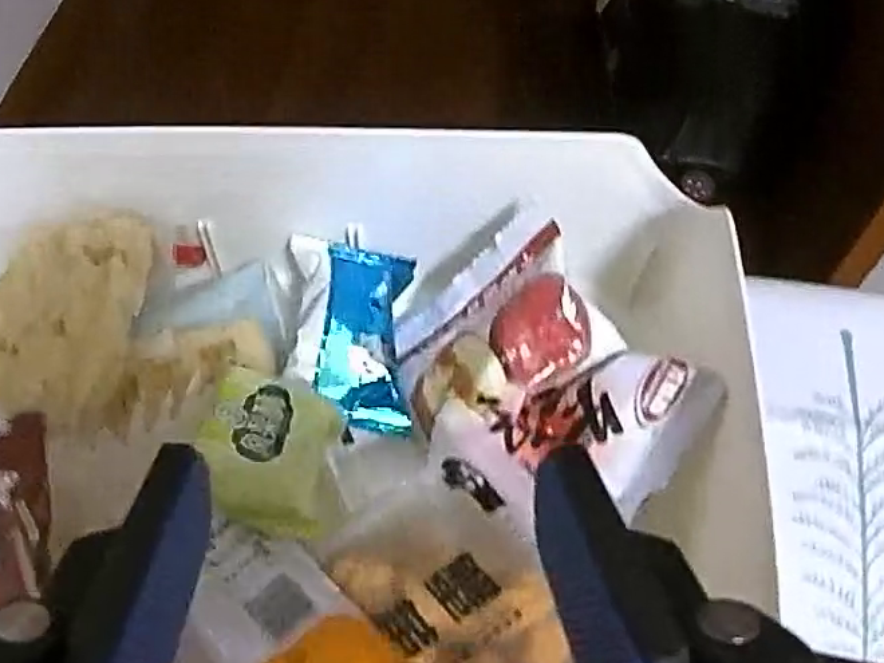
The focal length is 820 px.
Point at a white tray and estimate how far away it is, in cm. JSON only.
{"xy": [662, 261], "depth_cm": 28.4}
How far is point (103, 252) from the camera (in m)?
0.29
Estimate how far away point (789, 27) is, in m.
0.87
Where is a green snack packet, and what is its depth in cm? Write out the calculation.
Location: (268, 437)
Edge pixels: (196, 438), (325, 464)
Apparent span = sqrt((325 - 196)^2 + (464 - 438)^2) = 132 px
Actual span ≈ 4.0 cm
Distance from the camera = focal length * actual span / apparent span = 820 * 4.0 / 132 = 24.8 cm
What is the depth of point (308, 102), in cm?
129.5
